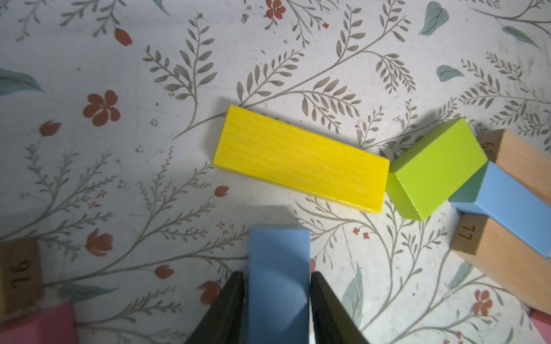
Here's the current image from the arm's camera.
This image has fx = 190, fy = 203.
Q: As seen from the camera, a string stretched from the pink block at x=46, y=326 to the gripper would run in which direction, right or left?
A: right
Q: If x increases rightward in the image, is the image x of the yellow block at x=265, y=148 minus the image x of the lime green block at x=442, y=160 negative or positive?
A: negative
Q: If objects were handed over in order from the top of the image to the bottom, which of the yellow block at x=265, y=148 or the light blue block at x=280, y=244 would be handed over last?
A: the light blue block
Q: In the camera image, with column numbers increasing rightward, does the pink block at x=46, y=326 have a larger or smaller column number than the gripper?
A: smaller
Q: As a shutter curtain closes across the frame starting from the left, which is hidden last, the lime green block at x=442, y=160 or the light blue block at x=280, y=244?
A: the lime green block
